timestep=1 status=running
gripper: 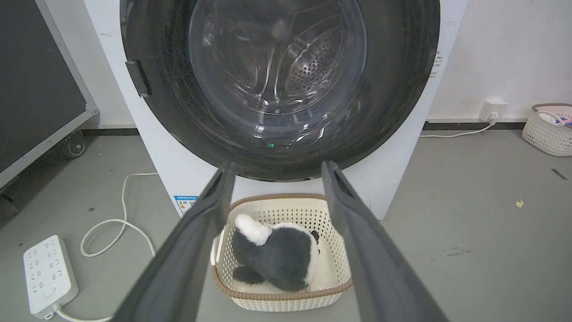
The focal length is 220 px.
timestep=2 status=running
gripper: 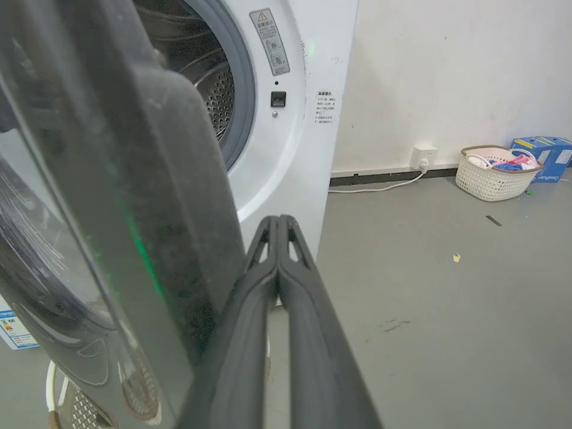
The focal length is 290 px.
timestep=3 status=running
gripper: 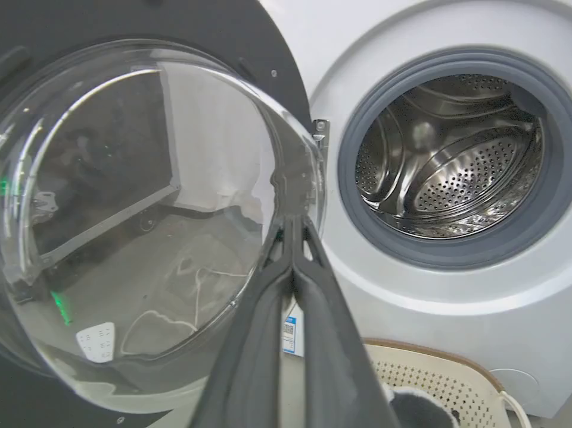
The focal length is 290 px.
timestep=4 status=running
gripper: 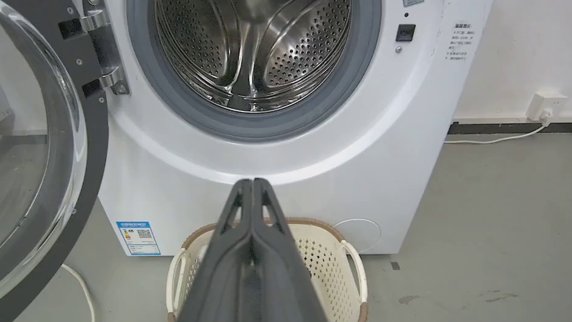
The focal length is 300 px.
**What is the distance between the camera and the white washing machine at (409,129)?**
Approx. 0.480 m.

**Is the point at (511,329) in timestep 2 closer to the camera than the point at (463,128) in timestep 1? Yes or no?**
Yes.

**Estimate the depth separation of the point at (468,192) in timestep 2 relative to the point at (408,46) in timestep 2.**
Approx. 0.273 m.

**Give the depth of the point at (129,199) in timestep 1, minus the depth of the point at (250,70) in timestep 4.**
0.131 m.

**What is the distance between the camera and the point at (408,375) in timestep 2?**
Approx. 0.589 m.

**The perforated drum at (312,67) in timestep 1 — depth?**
Approx. 0.415 m.

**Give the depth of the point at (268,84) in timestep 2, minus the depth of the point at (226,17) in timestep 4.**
-0.257 m.

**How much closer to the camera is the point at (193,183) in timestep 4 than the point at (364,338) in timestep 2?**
0.129 m.

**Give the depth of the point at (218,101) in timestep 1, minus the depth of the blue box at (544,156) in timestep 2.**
-0.793 m.

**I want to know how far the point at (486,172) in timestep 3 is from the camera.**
Approx. 0.689 m.

